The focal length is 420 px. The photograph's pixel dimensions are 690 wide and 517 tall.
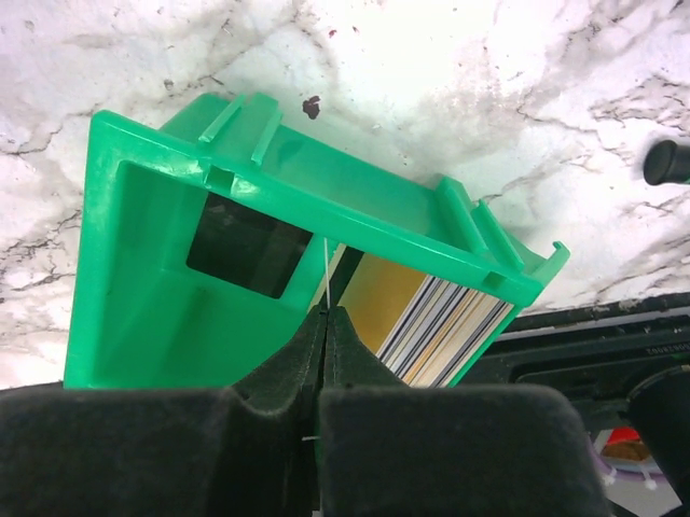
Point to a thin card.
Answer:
[327,285]

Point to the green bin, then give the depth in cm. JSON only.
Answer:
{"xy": [162, 269], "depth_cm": 21.8}

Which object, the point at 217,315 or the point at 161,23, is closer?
the point at 161,23

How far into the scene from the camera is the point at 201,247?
0.22 m

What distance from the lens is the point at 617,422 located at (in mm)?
289

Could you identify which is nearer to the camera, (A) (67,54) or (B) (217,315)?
(A) (67,54)

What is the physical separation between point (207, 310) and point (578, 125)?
0.20 meters

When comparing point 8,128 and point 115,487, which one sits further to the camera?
point 8,128

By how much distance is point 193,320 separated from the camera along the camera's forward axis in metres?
0.21

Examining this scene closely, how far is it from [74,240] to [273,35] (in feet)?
0.49

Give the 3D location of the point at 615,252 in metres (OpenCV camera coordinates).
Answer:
(0.142, -0.005, 0.223)

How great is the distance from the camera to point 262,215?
0.21 meters

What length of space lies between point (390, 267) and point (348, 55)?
90 millimetres

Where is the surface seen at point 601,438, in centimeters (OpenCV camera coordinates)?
(19.3, 13.5, 31.9)

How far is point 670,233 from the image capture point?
21.6 cm

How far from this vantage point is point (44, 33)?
16.6cm

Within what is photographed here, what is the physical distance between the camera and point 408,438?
0.03 m

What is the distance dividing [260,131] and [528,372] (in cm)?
22.5

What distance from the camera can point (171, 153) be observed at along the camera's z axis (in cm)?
11.1
